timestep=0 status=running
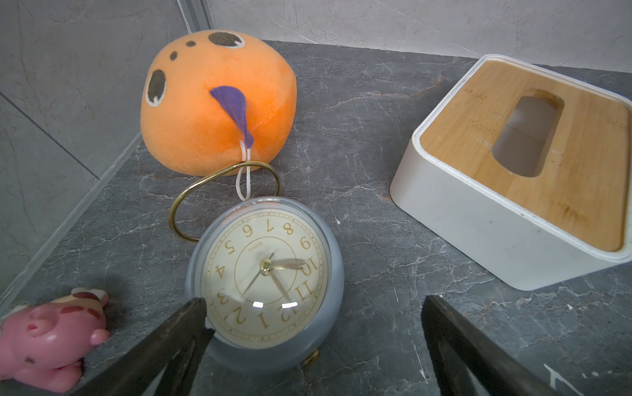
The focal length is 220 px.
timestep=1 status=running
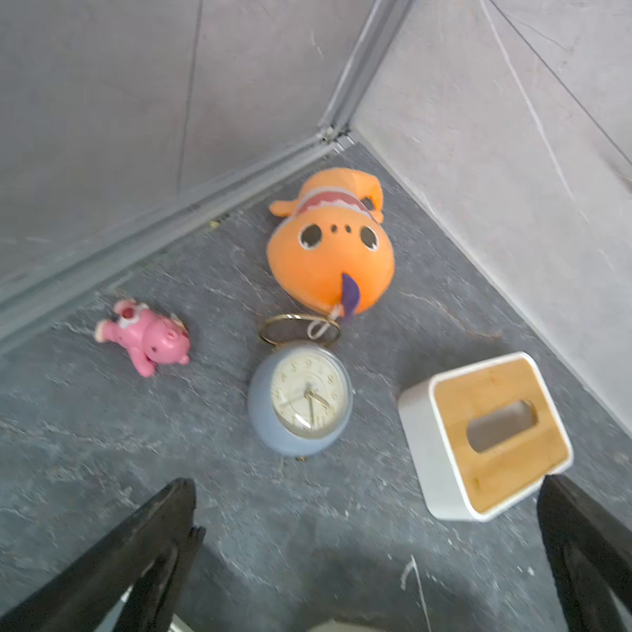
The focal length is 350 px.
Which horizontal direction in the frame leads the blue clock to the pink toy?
left
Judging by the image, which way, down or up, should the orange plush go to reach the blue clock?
down
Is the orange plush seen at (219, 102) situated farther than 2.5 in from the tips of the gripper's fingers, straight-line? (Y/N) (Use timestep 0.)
Y
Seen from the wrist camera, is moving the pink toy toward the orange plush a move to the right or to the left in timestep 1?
right
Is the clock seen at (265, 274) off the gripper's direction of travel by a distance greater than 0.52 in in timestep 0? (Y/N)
Y
